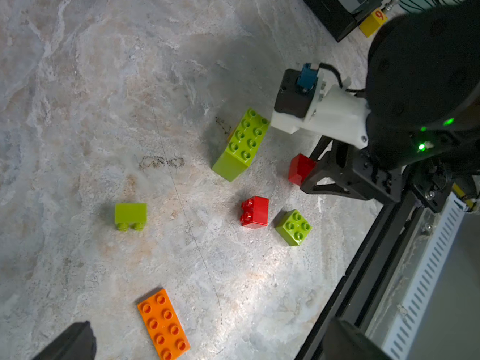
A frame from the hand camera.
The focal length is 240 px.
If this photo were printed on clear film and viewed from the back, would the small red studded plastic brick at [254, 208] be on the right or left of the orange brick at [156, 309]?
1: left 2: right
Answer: 1
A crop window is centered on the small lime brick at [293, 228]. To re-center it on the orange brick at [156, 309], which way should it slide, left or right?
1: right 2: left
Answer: 2
